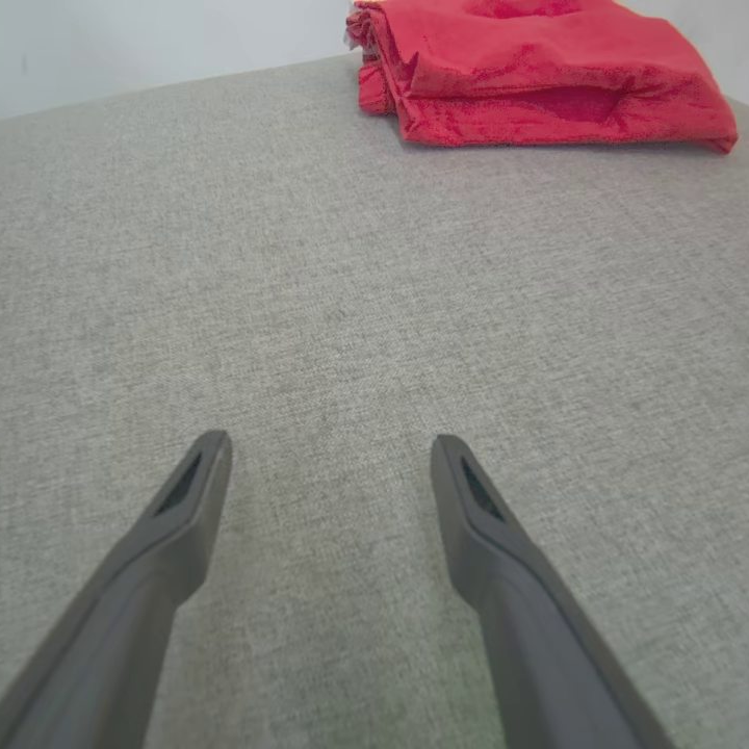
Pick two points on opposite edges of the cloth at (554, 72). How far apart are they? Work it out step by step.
True size ~ 14.6 cm
Opposite edges: (361, 69), (710, 76)
Size in the image = sqrt((710 - 361)**2 + (76 - 69)**2) = 349 px
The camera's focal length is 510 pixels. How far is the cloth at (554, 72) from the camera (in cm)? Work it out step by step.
Depth = focal length * true size / size in the image = 510 * 14.6 / 349 = 21.3 cm
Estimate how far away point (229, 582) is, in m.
0.11
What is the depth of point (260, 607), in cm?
10.8
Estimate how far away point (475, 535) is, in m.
0.08
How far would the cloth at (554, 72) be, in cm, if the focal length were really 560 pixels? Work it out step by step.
Depth = focal length * true size / size in the image = 560 * 14.6 / 349 = 23.4 cm
